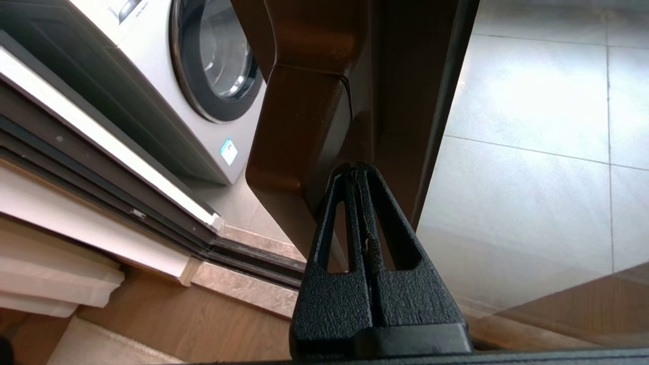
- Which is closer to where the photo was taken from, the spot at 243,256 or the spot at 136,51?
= spot at 136,51
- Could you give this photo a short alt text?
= Black gripper near a brown object, with a front-loading washer behind
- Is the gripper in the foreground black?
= Yes, it's black.
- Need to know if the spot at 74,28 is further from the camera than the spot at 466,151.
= No.
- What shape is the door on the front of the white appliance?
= The door is round.
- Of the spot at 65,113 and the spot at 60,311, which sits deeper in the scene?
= spot at 60,311
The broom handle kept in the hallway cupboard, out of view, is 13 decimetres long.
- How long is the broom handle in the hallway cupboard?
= The broom handle is 13 decimetres long.
